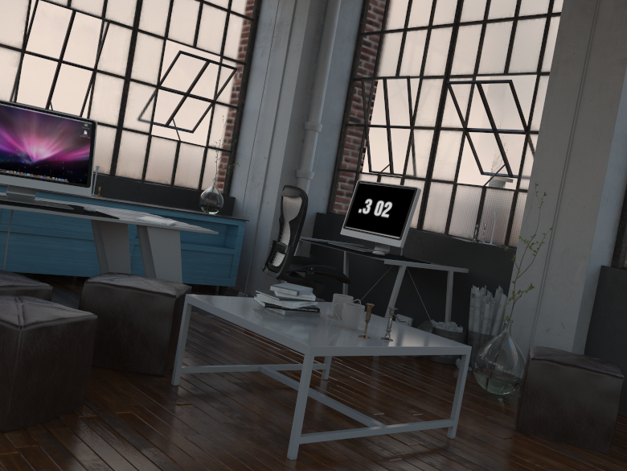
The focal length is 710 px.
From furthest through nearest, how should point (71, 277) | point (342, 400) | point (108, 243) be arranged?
point (71, 277) → point (108, 243) → point (342, 400)

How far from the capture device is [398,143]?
21.6 feet

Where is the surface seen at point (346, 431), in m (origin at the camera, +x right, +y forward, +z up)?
(0.13, 2.90, -0.80)

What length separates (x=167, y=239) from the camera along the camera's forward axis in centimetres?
446

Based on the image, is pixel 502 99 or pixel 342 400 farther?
pixel 502 99

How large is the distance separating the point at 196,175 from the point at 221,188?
1.06 feet

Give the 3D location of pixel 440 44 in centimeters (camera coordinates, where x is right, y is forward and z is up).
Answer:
(112, 624, 167)

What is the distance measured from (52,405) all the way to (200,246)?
3.74 meters

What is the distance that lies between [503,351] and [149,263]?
2.28 metres

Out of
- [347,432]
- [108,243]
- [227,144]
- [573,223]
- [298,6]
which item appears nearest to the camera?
[347,432]

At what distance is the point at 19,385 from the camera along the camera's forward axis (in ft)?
8.34

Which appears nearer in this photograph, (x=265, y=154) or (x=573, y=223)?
(x=573, y=223)

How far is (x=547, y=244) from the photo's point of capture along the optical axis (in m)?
4.86

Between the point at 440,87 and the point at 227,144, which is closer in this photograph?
the point at 440,87

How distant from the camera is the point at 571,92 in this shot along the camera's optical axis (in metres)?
4.84

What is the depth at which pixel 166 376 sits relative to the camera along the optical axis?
3592 millimetres

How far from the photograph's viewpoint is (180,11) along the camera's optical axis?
678 centimetres

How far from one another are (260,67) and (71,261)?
2762 mm

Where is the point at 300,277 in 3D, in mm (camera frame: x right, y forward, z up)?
(-96, 5193, -305)

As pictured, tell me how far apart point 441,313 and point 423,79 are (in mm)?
2124

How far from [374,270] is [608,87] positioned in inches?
100

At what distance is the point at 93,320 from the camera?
9.47 feet

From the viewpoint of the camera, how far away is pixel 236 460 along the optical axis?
103 inches
